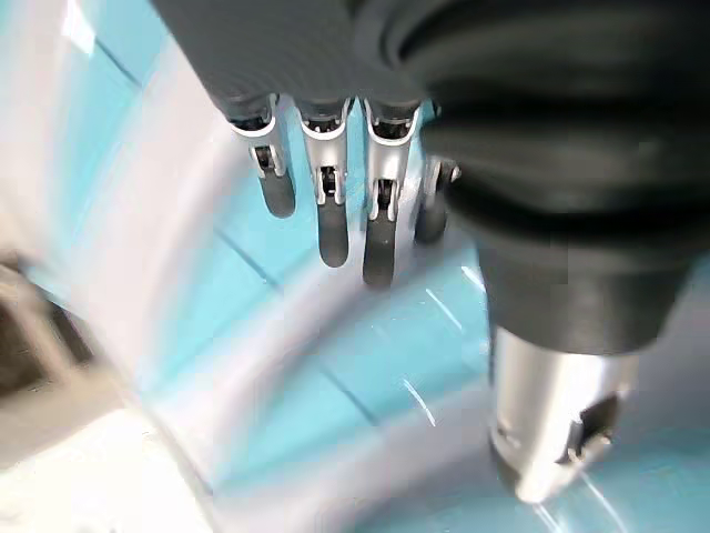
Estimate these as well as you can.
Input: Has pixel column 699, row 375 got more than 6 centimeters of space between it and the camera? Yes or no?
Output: Yes.
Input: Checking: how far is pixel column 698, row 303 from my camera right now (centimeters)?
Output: 7.4 centimeters.
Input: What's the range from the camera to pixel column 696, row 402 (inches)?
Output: 3.1 inches.
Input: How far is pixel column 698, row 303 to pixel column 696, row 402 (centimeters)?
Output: 2.3 centimeters.
